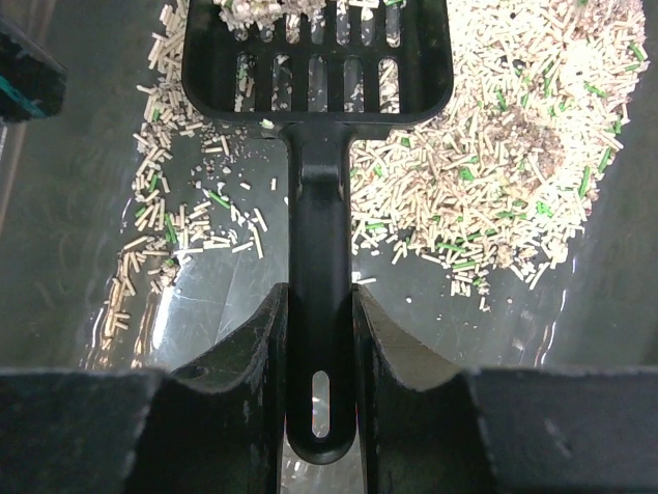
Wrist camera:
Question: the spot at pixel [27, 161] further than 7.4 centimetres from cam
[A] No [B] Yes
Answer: B

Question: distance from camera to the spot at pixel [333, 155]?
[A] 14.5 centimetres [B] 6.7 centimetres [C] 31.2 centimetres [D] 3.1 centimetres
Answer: A

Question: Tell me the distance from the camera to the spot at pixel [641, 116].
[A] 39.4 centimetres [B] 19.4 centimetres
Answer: B

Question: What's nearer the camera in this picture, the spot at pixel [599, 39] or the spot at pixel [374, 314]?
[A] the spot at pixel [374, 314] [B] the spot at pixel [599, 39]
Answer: A

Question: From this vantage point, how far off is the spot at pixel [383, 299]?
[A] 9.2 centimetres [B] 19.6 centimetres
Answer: B

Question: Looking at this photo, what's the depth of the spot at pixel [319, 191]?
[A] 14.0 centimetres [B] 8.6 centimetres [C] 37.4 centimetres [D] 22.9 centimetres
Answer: A

